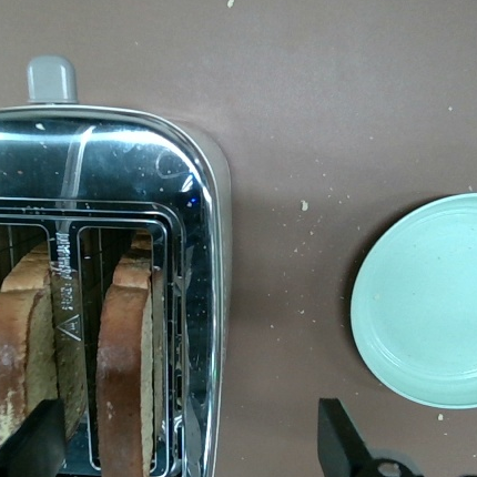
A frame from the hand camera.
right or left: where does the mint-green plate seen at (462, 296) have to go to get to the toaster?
Left.
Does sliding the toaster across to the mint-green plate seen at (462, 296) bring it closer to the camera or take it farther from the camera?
Farther.
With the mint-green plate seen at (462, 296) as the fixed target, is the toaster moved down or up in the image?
Down.
